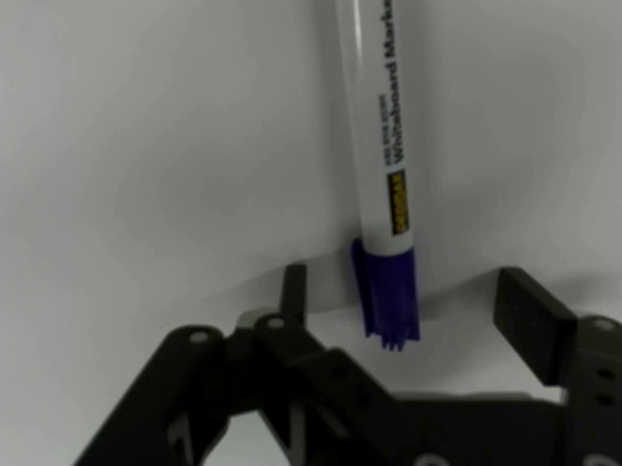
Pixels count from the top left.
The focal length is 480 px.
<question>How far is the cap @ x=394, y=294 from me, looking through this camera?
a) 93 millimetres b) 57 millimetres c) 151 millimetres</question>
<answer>c</answer>
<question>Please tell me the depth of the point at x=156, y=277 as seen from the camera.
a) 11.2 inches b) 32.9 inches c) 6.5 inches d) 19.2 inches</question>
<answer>c</answer>
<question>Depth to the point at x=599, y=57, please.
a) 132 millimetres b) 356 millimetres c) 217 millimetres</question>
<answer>a</answer>
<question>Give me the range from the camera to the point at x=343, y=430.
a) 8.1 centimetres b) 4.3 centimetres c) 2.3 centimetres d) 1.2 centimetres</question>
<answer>a</answer>
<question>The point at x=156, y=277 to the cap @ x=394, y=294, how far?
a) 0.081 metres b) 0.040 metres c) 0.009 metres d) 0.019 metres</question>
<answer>a</answer>
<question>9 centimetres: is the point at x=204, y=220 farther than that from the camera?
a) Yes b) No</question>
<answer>a</answer>
